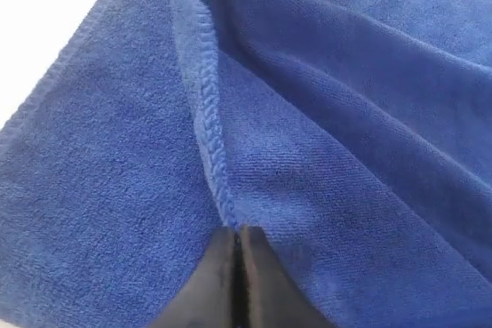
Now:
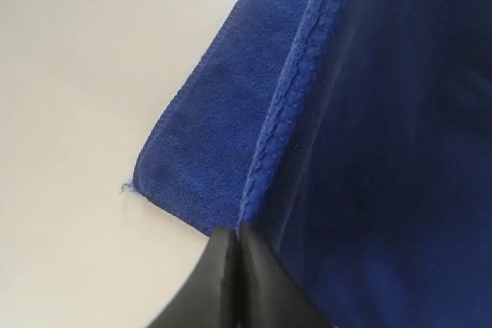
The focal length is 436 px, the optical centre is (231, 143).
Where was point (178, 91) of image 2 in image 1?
[20, 105]
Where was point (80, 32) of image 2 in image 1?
out of view
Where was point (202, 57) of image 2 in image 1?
[62, 51]
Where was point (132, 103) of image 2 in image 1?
out of view
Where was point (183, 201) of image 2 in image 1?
[32, 298]
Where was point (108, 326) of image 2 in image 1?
out of view
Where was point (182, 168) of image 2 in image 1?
[30, 238]
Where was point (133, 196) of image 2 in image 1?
out of view
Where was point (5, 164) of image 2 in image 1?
out of view
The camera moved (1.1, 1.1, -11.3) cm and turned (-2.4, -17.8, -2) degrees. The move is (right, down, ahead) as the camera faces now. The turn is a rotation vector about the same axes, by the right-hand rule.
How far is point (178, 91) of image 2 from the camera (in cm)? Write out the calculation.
In image 1: (20, 105)
Lens distortion: small
With the camera's turn undone = (20, 105) rotated by (2.4, 17.8, 2) degrees = (171, 86)
Shift in x = 171 − 178 = -7 px, too small to triangulate
Depth ≈ 34.2 cm
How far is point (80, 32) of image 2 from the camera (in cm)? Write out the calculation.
In image 1: out of view, so can't triangulate
Depth ≈ 37.7 cm
